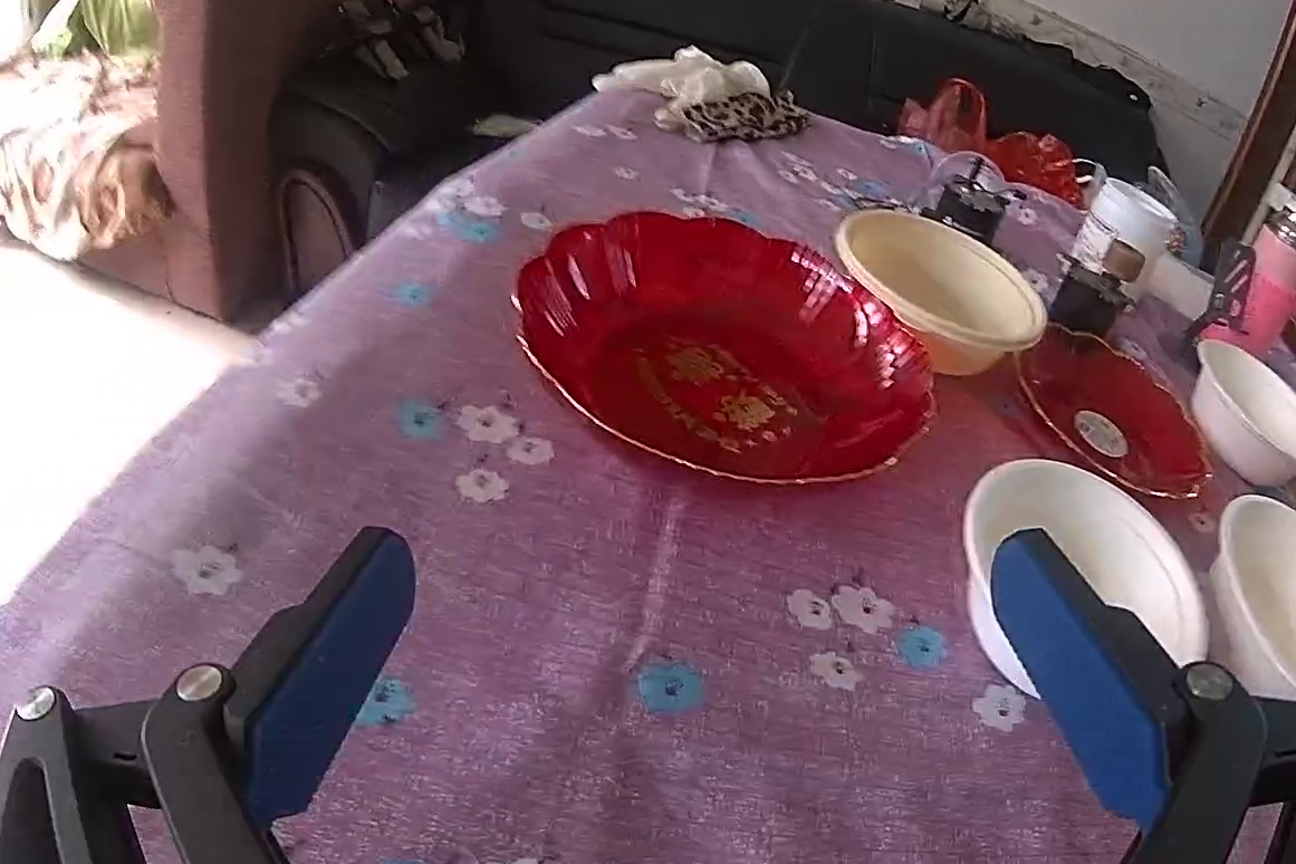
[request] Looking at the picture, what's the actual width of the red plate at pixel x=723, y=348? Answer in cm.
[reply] 20.1 centimetres
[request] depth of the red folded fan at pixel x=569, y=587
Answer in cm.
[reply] Not in the image
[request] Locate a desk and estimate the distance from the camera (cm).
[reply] x=593, y=651, 21.5 centimetres
